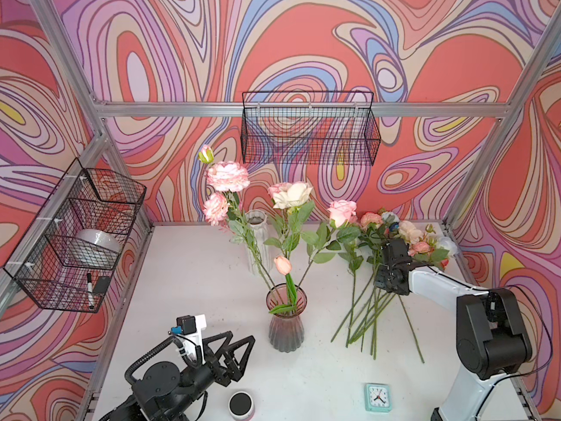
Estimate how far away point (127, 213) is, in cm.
81.1
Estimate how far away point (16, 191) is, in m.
0.657
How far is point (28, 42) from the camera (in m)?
0.704
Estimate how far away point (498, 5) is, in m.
0.769
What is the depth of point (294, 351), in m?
0.894
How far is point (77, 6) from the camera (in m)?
0.744
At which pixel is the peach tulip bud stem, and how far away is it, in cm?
(283, 264), 72.5 cm
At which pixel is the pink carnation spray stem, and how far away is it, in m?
(225, 179), 0.579 m
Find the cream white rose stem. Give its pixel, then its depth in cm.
(291, 198), 68.9 cm
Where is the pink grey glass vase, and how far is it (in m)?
(287, 303), 0.803 m
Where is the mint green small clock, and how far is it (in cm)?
(378, 397), 80.5 cm
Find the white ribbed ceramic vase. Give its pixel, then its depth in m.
(262, 260), 0.755 m
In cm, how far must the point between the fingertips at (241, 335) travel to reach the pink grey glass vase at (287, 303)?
16.8
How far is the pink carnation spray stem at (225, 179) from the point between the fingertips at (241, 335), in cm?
32.6
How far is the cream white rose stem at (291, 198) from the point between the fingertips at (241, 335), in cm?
31.4
